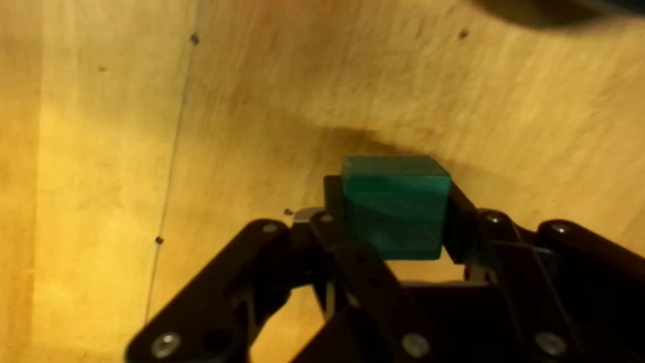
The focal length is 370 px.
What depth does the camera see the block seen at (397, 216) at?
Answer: 15.1 centimeters
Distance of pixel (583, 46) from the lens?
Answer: 19.9 centimeters
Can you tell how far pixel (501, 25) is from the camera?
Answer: 19.5 centimeters
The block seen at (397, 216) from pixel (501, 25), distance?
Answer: 12.4 centimeters
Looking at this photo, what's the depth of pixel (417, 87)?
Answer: 20.4 centimeters
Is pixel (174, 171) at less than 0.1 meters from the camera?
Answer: No
